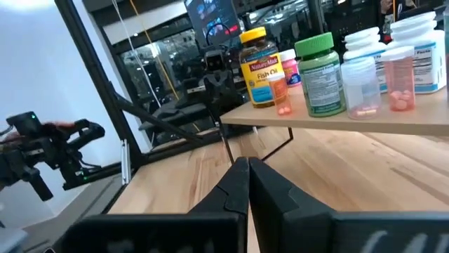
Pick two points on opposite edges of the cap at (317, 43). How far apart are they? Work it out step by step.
Physical size ≈ 4.4 cm
Endpoints: (295, 50), (332, 39)
Size in the image = √((332 − 295)² + (50 − 39)²) = 39 px
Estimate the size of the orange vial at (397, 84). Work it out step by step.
Physical size ≈ 6.3 cm
Endpoints: (397, 48), (398, 110)
Size in the image = √((398 − 397)² + (110 − 48)²) = 62 px
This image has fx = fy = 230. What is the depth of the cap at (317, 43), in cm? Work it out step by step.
Distance = focal length × physical size / size in the image = 230 × 4.4 / 39 = 25.9 cm
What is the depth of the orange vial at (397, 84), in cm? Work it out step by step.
Distance = focal length × physical size / size in the image = 230 × 6.3 / 62 = 23.4 cm
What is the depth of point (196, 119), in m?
1.204
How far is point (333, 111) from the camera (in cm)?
28.4
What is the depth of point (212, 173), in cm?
56.7
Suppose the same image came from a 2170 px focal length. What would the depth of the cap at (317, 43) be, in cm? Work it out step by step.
Distance = focal length × physical size / size in the image = 2170 × 4.4 / 39 = 244.8 cm
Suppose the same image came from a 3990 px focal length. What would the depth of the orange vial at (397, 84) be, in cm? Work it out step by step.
Distance = focal length × physical size / size in the image = 3990 × 6.3 / 62 = 405.4 cm
